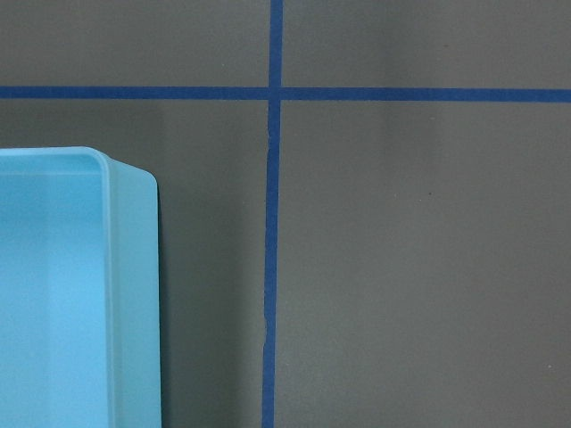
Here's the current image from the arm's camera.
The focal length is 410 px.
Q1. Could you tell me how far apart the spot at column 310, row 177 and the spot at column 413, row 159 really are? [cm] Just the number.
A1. 8.5

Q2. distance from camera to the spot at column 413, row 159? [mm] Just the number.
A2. 336

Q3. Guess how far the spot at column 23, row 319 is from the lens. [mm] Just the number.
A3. 353

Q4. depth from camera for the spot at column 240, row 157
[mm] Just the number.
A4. 342

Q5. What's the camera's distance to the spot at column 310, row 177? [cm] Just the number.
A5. 34.0

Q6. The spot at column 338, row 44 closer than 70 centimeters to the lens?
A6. Yes

